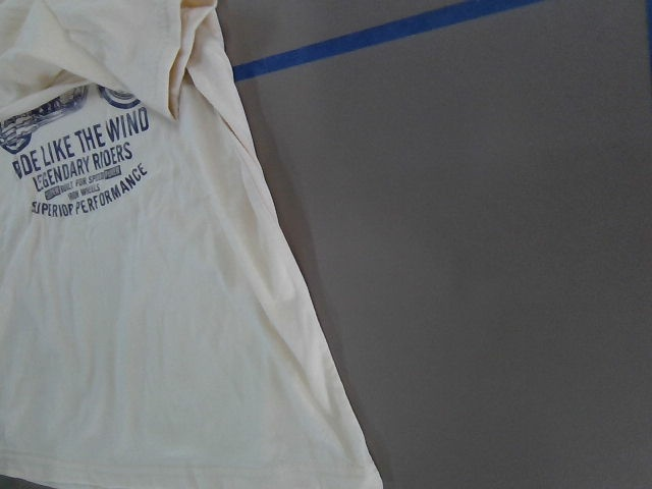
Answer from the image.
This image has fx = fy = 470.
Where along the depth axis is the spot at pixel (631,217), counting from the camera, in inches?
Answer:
9.1
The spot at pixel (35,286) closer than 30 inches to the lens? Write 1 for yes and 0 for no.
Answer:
1
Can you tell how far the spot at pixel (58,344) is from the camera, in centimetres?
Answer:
40.1
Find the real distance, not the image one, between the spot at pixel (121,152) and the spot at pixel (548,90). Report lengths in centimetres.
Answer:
28.9
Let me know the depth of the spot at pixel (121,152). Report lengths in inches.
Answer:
13.8
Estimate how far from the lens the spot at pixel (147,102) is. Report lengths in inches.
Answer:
12.8
